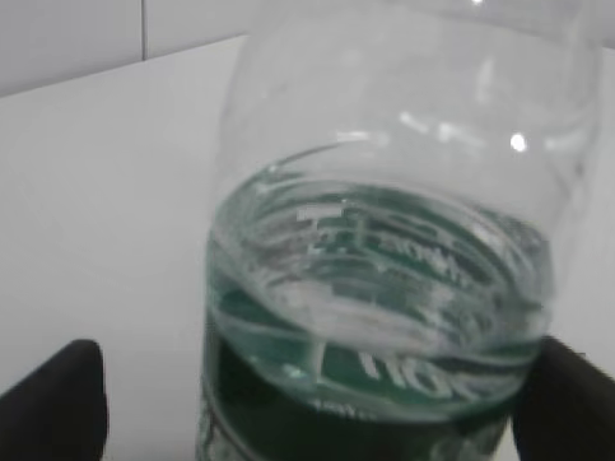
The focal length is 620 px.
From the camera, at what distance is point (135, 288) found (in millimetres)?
223

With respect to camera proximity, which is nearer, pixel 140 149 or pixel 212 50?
pixel 140 149

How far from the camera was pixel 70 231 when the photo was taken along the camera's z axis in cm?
24.8

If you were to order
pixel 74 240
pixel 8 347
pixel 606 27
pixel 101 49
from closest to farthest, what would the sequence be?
1. pixel 8 347
2. pixel 74 240
3. pixel 101 49
4. pixel 606 27

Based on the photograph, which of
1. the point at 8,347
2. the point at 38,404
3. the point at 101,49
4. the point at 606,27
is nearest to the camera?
the point at 38,404

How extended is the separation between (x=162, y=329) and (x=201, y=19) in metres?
0.338

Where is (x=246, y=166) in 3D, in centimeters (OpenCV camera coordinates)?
(-3.1, -3.3, 31.8)

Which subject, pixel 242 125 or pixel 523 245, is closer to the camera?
pixel 523 245

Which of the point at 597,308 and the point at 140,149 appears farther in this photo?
the point at 140,149

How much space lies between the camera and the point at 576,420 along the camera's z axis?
0.296 ft

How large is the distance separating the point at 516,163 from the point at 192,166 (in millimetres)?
186

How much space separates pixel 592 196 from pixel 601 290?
9.2cm

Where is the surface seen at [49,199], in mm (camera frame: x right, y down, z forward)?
(-110, -13, 266)

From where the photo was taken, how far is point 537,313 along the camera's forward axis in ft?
0.792

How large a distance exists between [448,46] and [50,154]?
0.397 metres

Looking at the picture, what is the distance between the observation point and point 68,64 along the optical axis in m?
0.390

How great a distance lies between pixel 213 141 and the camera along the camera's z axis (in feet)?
1.102

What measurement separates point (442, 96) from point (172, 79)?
19.3cm

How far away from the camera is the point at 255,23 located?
1.774ft

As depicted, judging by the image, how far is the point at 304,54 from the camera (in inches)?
19.89

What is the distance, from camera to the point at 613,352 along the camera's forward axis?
0.750 ft

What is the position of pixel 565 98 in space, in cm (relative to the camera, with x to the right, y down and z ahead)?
(19.7, -10.1, 48.0)

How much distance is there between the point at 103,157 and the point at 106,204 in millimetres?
47
